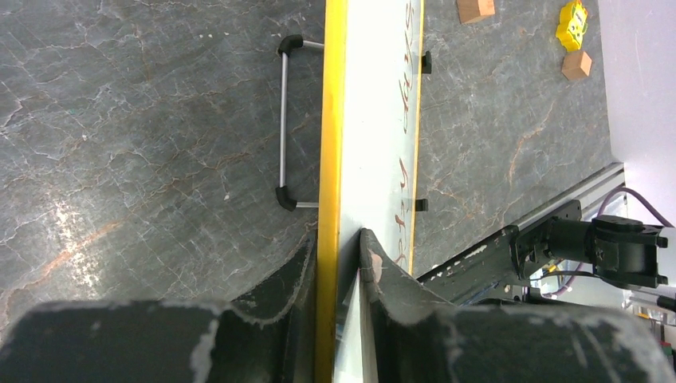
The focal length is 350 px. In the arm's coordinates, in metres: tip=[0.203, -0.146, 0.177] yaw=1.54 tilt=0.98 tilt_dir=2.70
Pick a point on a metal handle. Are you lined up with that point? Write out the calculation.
Metal handle: at (292, 41)
Spot straight below the gripper: (239, 211)
Offset right in the picture: about 0.047 m
Offset up in the picture: about 0.153 m
Picture right, in the arm's axes = (cos(yaw), sin(yaw)) = (cos(1.54), sin(1.54)) = (0.031, 1.000)
Picture up, in the arm's axes = (-sin(yaw), cos(yaw)) = (-1.000, 0.031)
Move = offset right * picture right + offset up * picture up = 0.047 * (0.031, 1.000) + 0.153 * (-1.000, 0.031) = (-0.152, 0.052) m
New position = tip + move = (0.203, -0.146) + (-0.152, 0.052) = (0.051, -0.094) m
Distance to move = sqrt((-0.152)^2 + 0.052^2) = 0.161 m
Lined up (within 0.02 m)? 0.161 >= 0.02, so no
